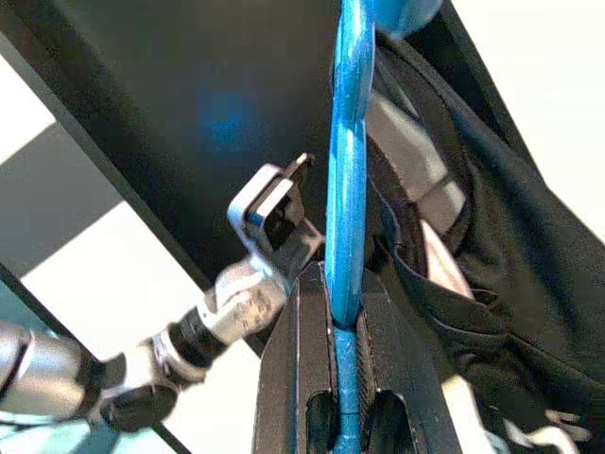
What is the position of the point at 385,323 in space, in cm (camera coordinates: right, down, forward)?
(1.7, 2.0, 7.6)

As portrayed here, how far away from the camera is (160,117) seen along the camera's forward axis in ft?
2.811

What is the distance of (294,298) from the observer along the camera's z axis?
0.274 feet

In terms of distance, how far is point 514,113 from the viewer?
0.871m

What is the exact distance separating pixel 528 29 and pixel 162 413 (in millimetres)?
994

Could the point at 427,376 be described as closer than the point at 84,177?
Yes

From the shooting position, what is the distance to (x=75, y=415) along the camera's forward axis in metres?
0.336

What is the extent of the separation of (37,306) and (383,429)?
1026mm

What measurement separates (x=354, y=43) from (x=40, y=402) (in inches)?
14.89

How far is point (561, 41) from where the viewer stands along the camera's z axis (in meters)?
0.843

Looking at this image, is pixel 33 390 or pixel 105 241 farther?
pixel 105 241

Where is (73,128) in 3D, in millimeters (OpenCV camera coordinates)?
(-466, -189, 780)

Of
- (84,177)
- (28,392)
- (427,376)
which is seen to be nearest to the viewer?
(427,376)

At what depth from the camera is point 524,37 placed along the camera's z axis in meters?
0.840

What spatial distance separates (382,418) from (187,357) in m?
0.344

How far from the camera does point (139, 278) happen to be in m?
0.869

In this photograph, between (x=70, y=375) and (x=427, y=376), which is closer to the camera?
(x=427, y=376)

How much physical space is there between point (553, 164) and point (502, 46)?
29.5 cm

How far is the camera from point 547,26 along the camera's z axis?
836 mm

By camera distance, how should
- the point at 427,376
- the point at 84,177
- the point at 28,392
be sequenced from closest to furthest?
the point at 427,376, the point at 28,392, the point at 84,177

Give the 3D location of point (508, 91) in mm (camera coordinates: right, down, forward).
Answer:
(467, -293, 862)

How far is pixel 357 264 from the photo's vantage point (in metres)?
0.080

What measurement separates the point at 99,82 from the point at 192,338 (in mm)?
712
